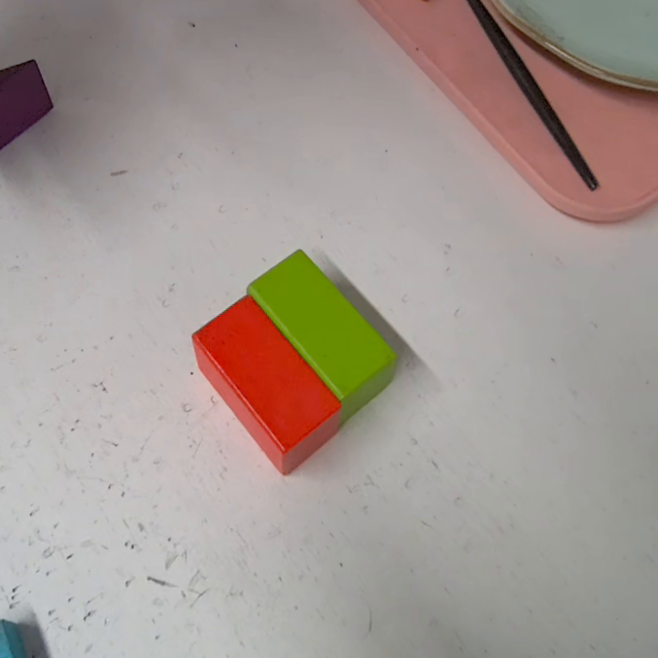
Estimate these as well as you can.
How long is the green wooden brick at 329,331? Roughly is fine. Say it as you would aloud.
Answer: Six centimetres
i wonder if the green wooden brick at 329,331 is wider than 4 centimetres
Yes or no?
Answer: No
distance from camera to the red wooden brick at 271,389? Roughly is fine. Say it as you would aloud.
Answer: Twenty-five centimetres
